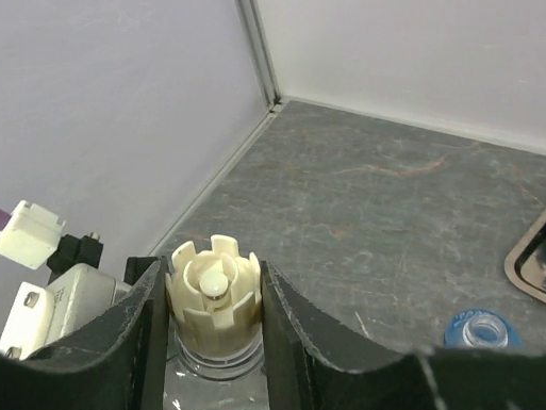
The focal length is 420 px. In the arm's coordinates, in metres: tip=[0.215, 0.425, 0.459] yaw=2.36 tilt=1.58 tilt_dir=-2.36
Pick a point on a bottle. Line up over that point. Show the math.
Bottle: at (215, 404)
Where the gripper would land: (216, 271)
Gap right in the picture ~ -0.010 m
Gap up in the picture ~ -0.037 m
Picture right, in the arm's axes = (cos(yaw), sin(yaw)) = (cos(2.36), sin(2.36)) = (-0.710, 0.704)
Picture up, in the arm's axes = (-sin(yaw), cos(yaw)) = (-0.704, -0.710)
Move = gap right * picture right + gap up * picture up = -0.010 * (-0.710, 0.704) + (-0.037) * (-0.704, -0.710) = (0.033, 0.019) m
Goal = tip + move = (0.215, 0.425) + (0.033, 0.019) = (0.248, 0.444) m
Length of the move = sqrt(0.033**2 + 0.019**2) = 0.038 m
Lined up already (within 0.02 m)? 0.038 >= 0.02, so no
